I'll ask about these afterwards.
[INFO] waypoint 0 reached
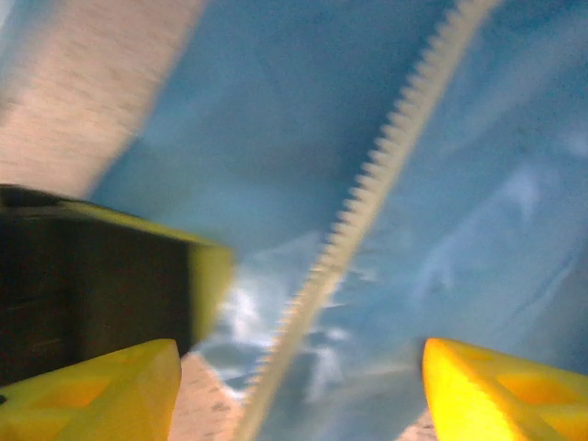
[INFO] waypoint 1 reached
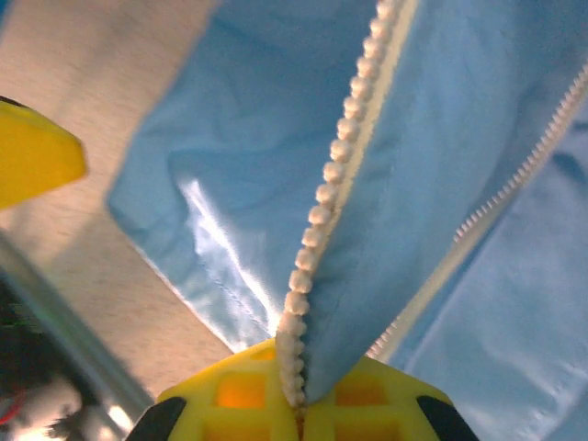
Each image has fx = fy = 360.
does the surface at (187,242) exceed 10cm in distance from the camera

yes

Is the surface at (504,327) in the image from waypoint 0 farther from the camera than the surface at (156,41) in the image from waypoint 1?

no

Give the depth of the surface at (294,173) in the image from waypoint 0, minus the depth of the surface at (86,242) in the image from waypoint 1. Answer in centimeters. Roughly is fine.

-13cm

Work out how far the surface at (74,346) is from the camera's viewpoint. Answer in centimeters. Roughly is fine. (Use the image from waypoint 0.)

9cm

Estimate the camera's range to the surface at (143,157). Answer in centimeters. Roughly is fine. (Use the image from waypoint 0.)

18cm

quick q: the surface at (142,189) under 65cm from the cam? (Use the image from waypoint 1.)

yes

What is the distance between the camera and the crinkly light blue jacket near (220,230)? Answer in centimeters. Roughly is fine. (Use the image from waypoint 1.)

22cm

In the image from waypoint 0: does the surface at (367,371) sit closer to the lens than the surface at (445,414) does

no

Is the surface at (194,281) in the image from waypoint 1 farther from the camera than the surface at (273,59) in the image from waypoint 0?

yes

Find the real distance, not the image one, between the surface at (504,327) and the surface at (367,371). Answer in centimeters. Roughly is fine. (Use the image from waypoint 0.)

6cm

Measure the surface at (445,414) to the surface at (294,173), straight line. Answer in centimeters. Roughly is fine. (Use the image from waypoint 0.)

11cm

